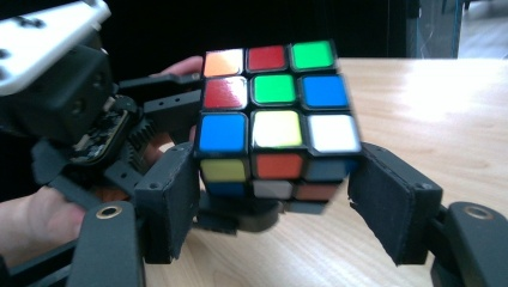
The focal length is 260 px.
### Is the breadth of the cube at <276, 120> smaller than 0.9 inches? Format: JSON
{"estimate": false}

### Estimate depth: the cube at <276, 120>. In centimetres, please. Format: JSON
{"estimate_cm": 9.9}

